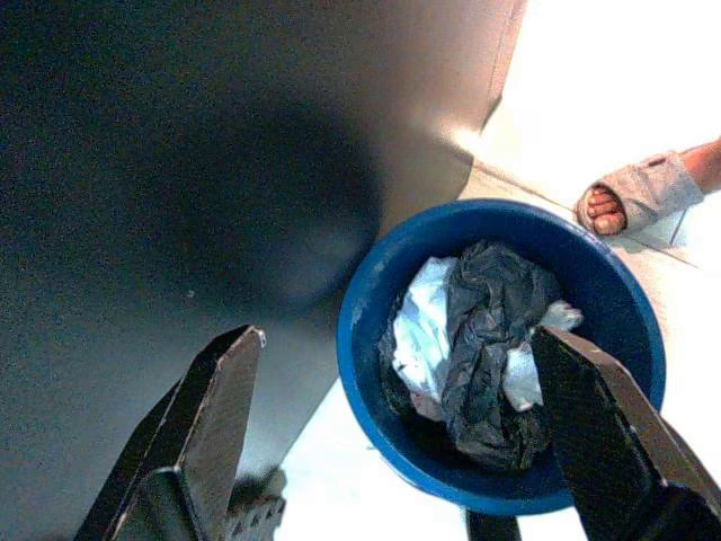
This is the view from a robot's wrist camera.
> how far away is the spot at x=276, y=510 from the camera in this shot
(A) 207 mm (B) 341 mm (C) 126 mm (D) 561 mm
(D)
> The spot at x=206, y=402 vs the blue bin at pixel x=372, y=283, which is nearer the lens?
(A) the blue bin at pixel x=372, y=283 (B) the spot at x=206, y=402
(B)
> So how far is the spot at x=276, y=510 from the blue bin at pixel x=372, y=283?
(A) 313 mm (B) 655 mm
(A)
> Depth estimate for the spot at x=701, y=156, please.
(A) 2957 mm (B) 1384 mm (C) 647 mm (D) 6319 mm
(C)
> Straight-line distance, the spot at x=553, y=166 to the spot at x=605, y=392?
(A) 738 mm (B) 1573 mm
(A)
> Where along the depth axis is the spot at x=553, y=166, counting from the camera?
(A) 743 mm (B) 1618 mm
(A)
